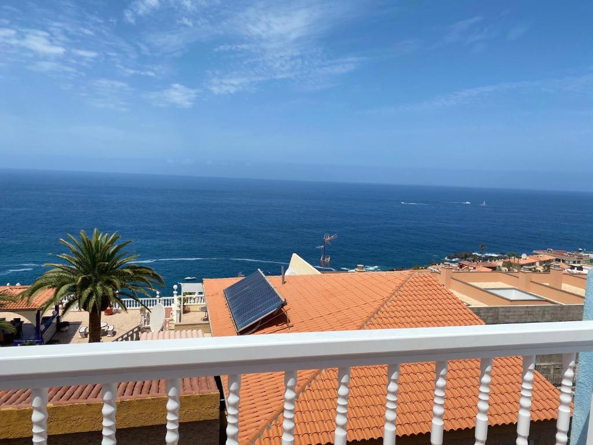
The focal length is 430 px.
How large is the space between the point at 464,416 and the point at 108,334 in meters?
16.2

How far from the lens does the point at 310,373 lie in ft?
22.7

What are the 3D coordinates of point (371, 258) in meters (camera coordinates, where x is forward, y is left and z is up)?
(73.75, -12.84, -6.20)

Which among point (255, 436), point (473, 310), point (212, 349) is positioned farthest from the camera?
point (473, 310)

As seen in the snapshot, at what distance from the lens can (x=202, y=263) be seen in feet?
210

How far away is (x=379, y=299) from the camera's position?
9859 millimetres

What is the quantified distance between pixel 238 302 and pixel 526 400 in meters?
11.0

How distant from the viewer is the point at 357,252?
78.3m

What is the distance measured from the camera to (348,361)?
1.70m

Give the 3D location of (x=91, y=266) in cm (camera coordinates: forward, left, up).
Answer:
(1580, 751, -163)

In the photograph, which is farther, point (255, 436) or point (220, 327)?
point (220, 327)

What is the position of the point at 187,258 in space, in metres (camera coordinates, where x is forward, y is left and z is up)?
(66.75, 16.82, -5.61)

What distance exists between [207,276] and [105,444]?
187ft

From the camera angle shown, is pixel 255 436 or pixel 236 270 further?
pixel 236 270

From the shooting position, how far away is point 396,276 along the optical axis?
37.3 feet

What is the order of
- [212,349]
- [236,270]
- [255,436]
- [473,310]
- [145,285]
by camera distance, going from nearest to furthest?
[212,349] < [255,436] < [473,310] < [145,285] < [236,270]

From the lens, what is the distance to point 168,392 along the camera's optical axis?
1.59m

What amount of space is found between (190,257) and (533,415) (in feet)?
215

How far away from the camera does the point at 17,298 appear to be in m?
16.0

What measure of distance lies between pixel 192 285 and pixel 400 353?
95.7 feet

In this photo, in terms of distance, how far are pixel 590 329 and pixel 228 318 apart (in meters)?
11.0

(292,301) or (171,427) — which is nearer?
(171,427)

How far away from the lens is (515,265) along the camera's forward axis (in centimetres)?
4953
